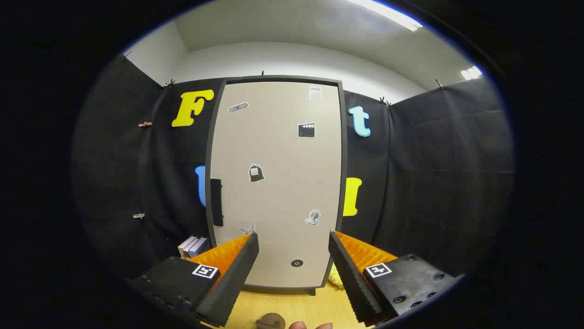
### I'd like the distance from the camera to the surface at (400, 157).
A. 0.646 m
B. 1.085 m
B. 1.085 m

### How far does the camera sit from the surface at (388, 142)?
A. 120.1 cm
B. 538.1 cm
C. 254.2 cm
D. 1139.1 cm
A. 120.1 cm

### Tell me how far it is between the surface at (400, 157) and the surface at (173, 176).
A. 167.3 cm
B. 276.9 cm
A. 167.3 cm

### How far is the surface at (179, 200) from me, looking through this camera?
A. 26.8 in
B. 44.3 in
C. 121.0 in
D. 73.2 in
A. 26.8 in

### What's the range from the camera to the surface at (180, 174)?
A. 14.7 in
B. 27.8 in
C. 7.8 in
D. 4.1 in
B. 27.8 in

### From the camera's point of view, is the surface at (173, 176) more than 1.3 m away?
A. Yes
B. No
B. No

